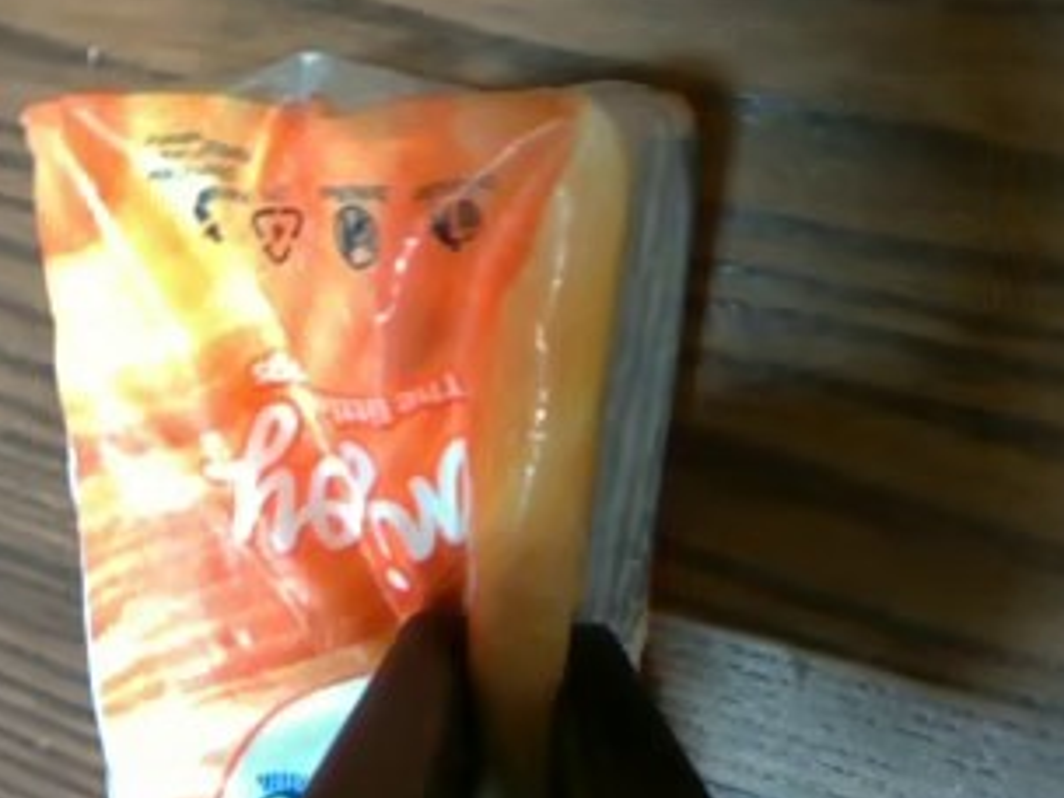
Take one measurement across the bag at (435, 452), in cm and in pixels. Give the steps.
Actual size: about 5.6 cm
Edges: (73, 496), (664, 425)
Apparent size = sqrt((664 - 73)^2 + (496 - 425)^2) = 595 px
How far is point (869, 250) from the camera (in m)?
0.09
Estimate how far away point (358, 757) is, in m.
0.07
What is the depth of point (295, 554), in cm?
9.9
